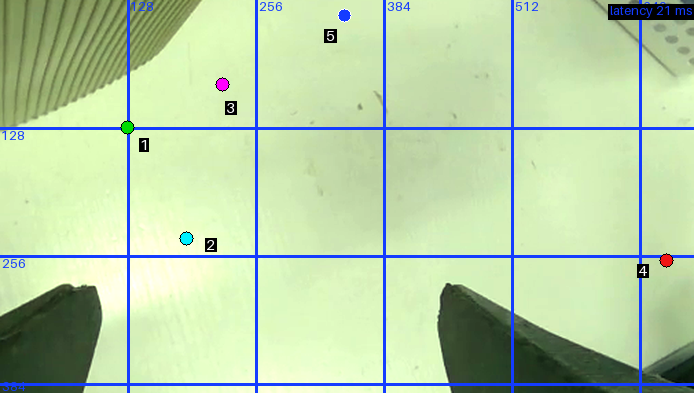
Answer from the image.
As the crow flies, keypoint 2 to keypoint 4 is 15.0 inches.
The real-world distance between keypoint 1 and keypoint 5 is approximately 6.1 inches.
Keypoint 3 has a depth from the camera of 12.9 inches.
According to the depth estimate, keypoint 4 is 19.4 inches from the camera.
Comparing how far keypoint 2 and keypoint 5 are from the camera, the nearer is keypoint 2.
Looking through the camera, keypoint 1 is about 11.7 inches away.
